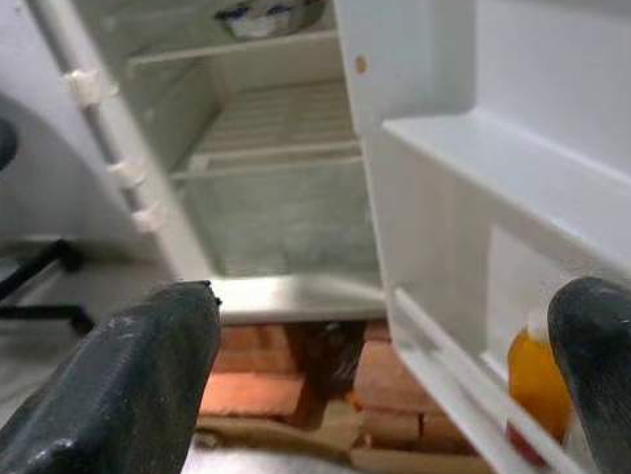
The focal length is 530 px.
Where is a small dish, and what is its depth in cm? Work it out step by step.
Position in the image: (270, 11)
Opposite edges: (220, 22), (324, 7)
Apparent span = √((324 − 220)² + (22 − 7)²) = 105 px
Actual span ≈ 13.6 cm
Depth = focal length × actual span ÷ apparent span = 530 × 13.6 ÷ 105 = 68.6 cm
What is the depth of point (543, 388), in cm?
47.1
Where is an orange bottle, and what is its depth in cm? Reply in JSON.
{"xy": [541, 385], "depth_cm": 47.3}
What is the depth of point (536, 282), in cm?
51.5
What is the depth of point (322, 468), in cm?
93.3
